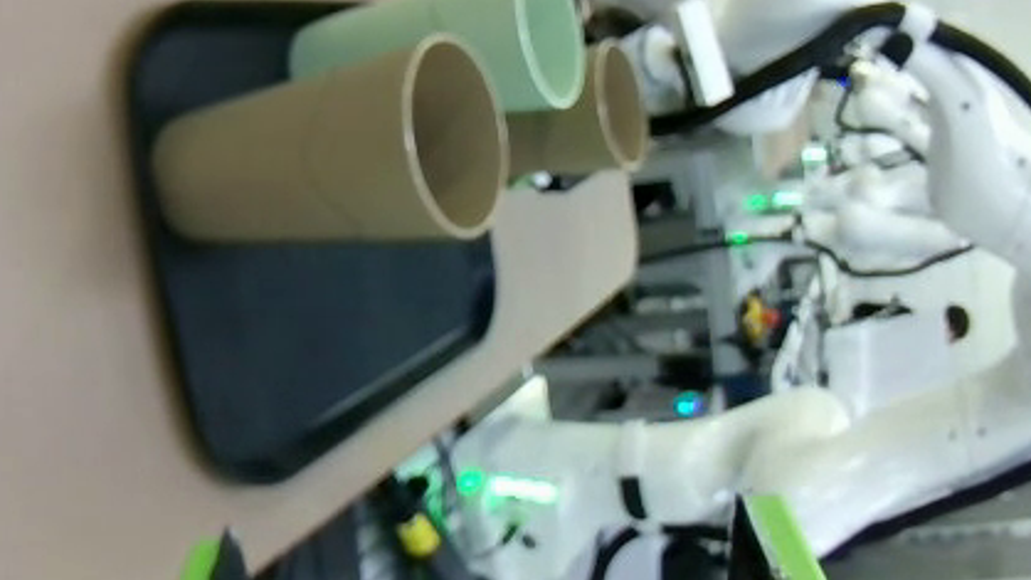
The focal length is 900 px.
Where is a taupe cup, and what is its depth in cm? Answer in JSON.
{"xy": [381, 146], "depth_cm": 35.0}
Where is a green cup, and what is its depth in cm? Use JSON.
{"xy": [511, 11], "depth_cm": 44.7}
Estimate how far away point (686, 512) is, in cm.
88.4
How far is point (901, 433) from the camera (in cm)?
76.2
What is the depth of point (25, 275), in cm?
36.7
